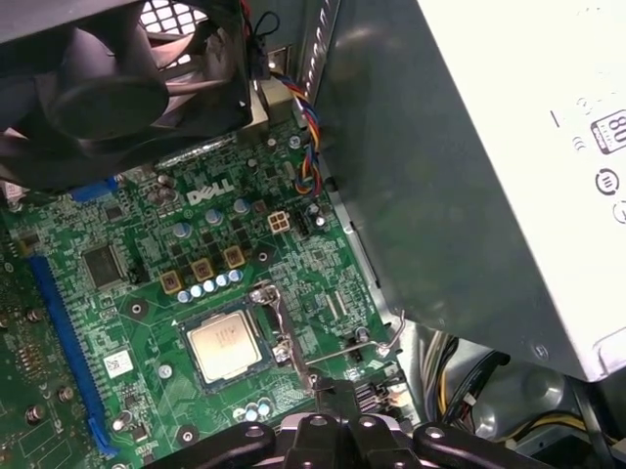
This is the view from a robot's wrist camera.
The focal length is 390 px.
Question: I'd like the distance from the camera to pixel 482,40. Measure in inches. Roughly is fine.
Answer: 4 inches

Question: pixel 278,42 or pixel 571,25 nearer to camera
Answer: pixel 571,25

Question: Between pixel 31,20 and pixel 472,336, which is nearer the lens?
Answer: pixel 31,20

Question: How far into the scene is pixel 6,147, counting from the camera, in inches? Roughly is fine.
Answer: 5 inches

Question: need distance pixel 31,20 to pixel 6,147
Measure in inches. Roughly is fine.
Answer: 3 inches

